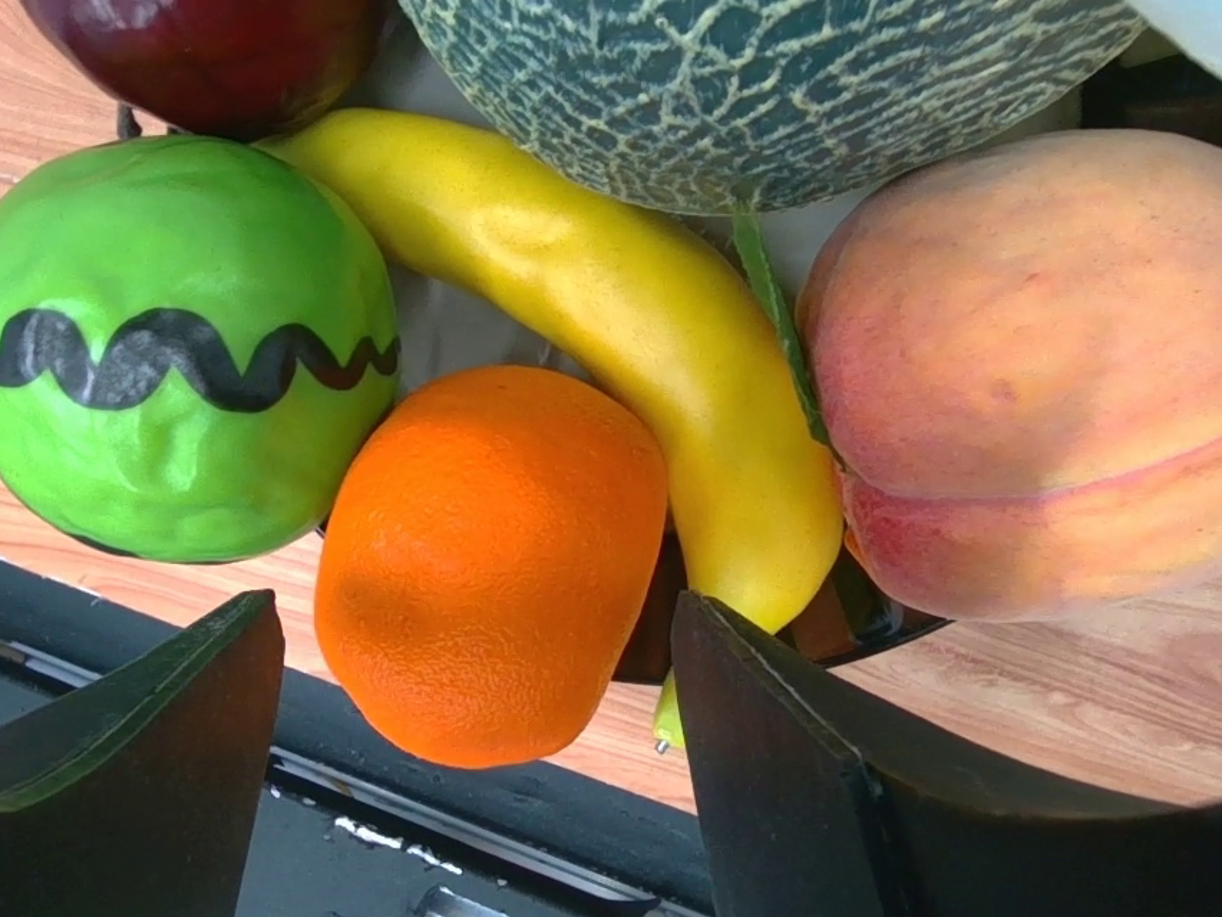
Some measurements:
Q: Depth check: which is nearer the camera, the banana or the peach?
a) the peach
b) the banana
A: a) the peach
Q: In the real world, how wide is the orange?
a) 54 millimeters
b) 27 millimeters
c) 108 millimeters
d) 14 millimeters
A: a) 54 millimeters
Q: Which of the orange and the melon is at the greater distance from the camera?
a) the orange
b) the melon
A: a) the orange
